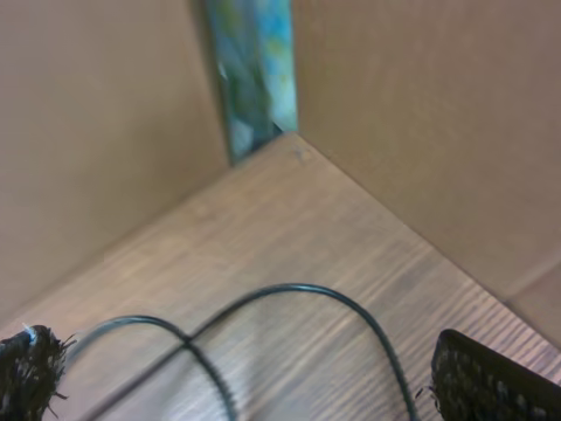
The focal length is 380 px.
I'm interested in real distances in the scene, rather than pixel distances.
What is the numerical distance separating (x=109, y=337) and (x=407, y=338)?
208mm

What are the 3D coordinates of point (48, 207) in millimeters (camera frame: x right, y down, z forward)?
(-158, -2, 245)

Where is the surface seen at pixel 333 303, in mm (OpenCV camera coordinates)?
(37, 66, 272)

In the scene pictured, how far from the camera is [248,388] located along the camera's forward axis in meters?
0.245

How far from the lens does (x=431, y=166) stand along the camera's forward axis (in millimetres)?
244

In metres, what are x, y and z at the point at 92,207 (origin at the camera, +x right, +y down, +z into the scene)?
(-0.139, -0.002, 0.271)

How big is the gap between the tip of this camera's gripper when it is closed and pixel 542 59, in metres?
0.158

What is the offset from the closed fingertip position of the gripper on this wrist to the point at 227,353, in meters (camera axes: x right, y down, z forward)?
(-0.029, 0.063, 0.162)

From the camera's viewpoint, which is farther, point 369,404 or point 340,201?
point 340,201

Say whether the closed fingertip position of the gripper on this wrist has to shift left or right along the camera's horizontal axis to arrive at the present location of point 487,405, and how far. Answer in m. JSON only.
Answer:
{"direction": "right", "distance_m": 0.049}

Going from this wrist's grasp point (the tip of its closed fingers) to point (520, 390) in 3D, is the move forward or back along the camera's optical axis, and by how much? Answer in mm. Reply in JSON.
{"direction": "back", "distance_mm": 24}

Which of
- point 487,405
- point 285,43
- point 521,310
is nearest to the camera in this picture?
point 487,405

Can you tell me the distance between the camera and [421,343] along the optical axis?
0.254m

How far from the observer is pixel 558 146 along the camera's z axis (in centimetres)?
17.4

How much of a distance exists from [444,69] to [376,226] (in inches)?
5.37

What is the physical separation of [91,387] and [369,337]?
0.631ft

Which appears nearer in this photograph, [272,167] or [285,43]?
[285,43]

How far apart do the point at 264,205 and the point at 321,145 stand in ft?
0.245

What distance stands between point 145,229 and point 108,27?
0.542 ft

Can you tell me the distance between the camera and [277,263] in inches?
11.42

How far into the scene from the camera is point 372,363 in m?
0.249

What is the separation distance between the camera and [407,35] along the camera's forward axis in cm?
19.9

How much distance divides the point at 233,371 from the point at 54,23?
8.99 inches

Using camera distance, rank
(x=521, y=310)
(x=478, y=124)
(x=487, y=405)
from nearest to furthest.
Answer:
(x=487, y=405)
(x=478, y=124)
(x=521, y=310)

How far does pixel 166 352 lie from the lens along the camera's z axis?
0.259 metres

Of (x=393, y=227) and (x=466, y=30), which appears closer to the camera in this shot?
(x=466, y=30)

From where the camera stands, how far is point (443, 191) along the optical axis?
0.249 m
